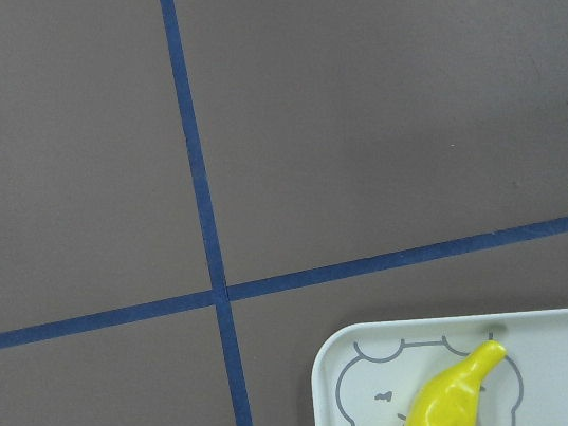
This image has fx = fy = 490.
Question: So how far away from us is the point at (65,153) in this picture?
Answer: From the lens, the point at (65,153) is about 33.6 centimetres away.

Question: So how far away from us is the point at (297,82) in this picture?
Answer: From the lens, the point at (297,82) is about 35.1 centimetres away.

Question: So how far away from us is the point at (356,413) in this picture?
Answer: From the lens, the point at (356,413) is about 30.1 centimetres away.

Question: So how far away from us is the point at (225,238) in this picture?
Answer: From the lens, the point at (225,238) is about 32.6 centimetres away.

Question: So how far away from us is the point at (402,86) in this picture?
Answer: From the lens, the point at (402,86) is about 35.1 centimetres away.

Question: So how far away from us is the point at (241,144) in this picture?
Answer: From the lens, the point at (241,144) is about 34.0 centimetres away.

